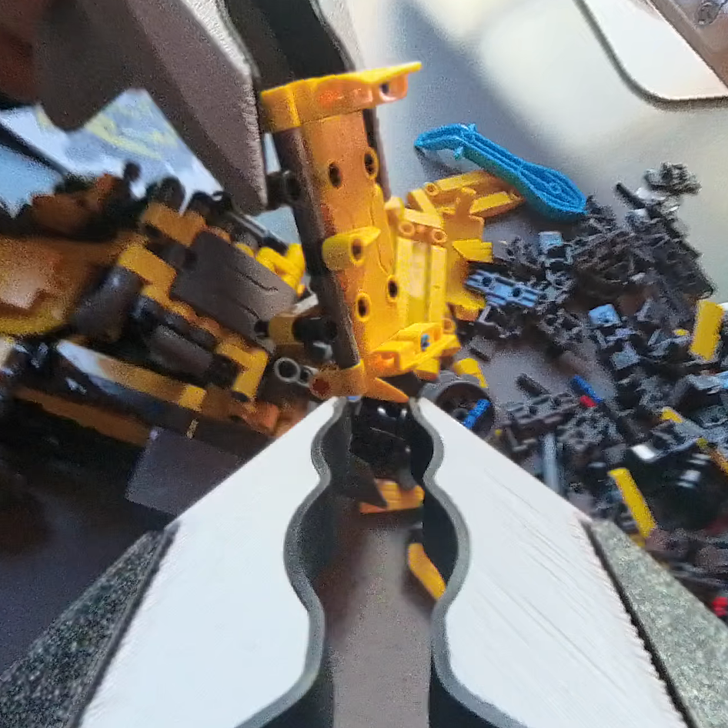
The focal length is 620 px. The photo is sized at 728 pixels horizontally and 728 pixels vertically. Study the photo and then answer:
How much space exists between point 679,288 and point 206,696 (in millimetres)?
358

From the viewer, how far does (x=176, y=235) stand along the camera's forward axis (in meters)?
0.185

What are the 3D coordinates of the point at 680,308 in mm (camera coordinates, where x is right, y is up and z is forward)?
(175, 26, 348)

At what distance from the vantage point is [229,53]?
14.0cm

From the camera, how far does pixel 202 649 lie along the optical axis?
0.071 meters

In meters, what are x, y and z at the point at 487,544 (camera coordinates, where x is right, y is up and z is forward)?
(0.018, -0.028, 0.089)

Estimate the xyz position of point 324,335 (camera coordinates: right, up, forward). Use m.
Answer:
(-0.010, 0.005, 0.156)

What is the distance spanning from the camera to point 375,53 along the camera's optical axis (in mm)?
395

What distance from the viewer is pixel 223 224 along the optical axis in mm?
195

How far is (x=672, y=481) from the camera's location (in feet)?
0.871

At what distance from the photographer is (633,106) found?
0.436 m

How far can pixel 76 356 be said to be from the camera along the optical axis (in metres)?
0.196

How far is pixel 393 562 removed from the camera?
241mm
